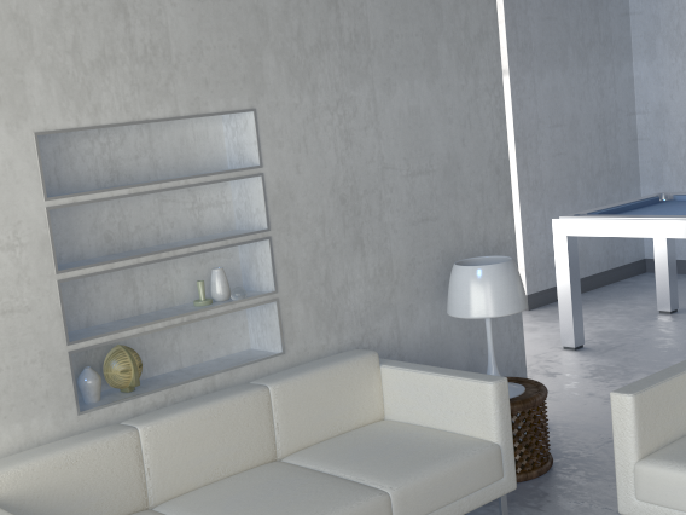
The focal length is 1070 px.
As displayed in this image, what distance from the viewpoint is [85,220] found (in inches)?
156

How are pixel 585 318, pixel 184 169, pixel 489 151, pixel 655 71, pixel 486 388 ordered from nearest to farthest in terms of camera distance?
pixel 486 388
pixel 184 169
pixel 489 151
pixel 585 318
pixel 655 71

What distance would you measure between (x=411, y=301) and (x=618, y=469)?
141 cm

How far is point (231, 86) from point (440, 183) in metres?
1.21

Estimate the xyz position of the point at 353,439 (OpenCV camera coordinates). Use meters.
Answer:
(0.04, 0.70, 4.11)

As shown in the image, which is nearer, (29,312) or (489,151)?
(29,312)

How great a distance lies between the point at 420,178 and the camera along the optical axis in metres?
4.81

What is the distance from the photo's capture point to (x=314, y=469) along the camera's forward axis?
3874 mm

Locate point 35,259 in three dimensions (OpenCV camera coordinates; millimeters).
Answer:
(-1037, 6, 3598)

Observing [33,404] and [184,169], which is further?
[184,169]

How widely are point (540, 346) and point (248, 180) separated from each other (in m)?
3.14

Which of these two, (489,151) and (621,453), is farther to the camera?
(489,151)

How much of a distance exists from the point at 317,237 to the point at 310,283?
0.63 ft

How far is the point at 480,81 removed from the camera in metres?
5.05

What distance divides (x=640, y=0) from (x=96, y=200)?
19.9ft

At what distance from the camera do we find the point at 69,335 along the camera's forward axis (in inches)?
152

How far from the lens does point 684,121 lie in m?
8.46

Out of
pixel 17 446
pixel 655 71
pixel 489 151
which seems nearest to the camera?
pixel 17 446

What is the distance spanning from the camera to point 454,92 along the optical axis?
4937 mm

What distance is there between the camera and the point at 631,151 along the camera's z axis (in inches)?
344

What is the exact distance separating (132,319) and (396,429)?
111 cm

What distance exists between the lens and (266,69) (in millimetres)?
4215

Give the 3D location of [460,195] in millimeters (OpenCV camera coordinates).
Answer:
(546, -288, 4989)
